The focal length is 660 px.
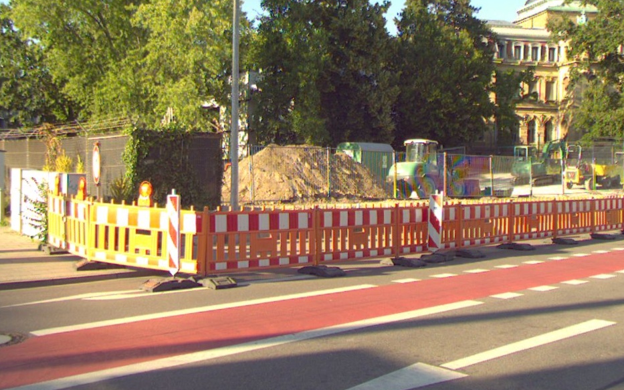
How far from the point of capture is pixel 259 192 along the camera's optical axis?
23.2m

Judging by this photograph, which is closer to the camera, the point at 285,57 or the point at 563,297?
the point at 563,297

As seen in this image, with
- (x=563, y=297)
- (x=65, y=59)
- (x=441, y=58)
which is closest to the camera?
(x=563, y=297)

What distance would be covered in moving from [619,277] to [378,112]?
4024cm

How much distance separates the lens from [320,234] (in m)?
15.8

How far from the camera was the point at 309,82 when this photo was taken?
152 feet

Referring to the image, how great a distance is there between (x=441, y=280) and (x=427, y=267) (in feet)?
5.46

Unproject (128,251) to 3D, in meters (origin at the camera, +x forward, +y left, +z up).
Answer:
(11.99, 3.38, -1.00)

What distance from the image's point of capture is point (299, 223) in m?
11.0

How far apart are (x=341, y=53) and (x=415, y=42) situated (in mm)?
7138

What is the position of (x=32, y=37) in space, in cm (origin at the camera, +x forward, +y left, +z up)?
(4817, 2100, 1134)

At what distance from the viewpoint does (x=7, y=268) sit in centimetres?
1004

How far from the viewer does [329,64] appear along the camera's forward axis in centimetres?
5005

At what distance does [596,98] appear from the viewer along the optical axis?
81.1m

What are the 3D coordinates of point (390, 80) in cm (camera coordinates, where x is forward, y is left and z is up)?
(5255, -608, 865)

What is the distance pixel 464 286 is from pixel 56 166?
9.00 meters

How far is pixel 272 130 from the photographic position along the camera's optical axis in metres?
48.1

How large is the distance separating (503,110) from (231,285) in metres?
76.7

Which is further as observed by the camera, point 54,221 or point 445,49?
point 445,49

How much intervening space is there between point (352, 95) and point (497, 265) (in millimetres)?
44738

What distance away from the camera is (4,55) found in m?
45.4

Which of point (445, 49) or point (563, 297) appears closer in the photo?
point (563, 297)

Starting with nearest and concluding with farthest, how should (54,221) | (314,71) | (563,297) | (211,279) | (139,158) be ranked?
(563,297)
(211,279)
(54,221)
(139,158)
(314,71)
